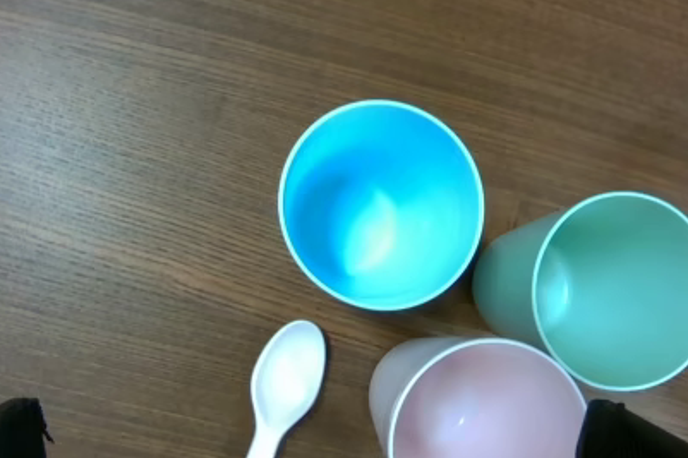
A curtain drawn sideways across the camera's view hides the spoon @ (289, 371) sooner than the pink cup @ (476, 400). Was it drawn from the left or right? Answer: left
For the green cup @ (597, 278) to come late in a sideways sweep across the picture, which side should the sweep start on, right or left? Answer: left
If the robot pushed the pink cup @ (476, 400) sideways toward the green cup @ (597, 278), would it push to the right or left, as seen by the camera? Answer: right
Counting pixel rows from the top of the image, which of the pink cup @ (476, 400) or the green cup @ (597, 278) has the higher row index? Answer: the pink cup
